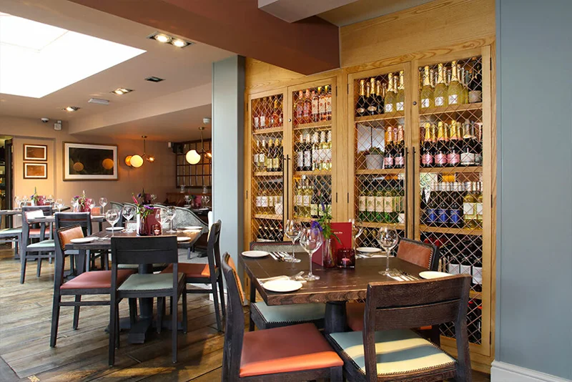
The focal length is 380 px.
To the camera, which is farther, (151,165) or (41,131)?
(151,165)

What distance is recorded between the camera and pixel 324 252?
2209 mm

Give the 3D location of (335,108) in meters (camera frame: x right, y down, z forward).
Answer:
(0.46, -0.76, 3.47)

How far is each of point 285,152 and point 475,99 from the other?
1802mm

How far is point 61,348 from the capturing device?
3.02 metres

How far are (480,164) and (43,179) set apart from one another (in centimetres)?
907

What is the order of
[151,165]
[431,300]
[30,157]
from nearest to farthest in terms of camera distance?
[431,300]
[30,157]
[151,165]

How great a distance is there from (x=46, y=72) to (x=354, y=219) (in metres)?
5.43

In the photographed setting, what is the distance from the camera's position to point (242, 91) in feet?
13.6

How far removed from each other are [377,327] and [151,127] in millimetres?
7571

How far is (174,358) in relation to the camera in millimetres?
2779

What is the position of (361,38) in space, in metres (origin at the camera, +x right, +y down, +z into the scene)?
(0.66, -1.34, 3.29)

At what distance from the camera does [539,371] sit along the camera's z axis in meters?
2.32

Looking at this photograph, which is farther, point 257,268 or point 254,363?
point 257,268

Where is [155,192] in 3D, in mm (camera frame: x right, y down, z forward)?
(-3719, 31, 10695)

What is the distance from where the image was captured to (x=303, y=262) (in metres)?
2.34

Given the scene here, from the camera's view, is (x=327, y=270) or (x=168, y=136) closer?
(x=327, y=270)

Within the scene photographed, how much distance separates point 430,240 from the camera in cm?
295

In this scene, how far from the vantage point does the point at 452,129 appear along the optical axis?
112 inches

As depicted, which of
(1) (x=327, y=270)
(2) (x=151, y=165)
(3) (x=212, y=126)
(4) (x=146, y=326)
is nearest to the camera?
(1) (x=327, y=270)

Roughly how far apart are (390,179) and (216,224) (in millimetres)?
1576

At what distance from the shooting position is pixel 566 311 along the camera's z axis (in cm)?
224

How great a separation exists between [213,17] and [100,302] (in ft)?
7.33
